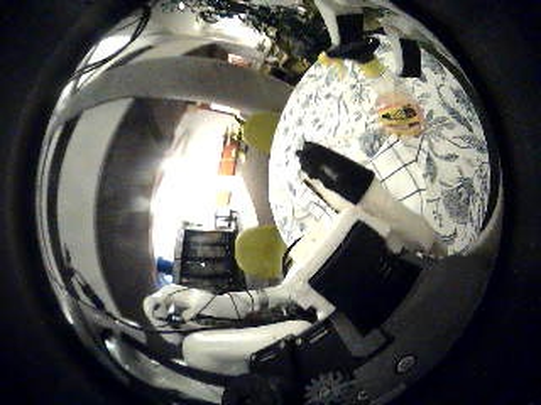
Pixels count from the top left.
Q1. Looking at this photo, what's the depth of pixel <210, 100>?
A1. The camera sees pixel <210, 100> at a depth of 126 centimetres.

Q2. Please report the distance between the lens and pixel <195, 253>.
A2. Relative to the camera, pixel <195, 253> sits at a depth of 327 centimetres.

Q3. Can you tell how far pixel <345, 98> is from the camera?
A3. Pixel <345, 98> sits 30 centimetres from the camera.

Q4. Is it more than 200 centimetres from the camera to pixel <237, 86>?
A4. No

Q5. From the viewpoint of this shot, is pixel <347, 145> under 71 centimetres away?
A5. Yes

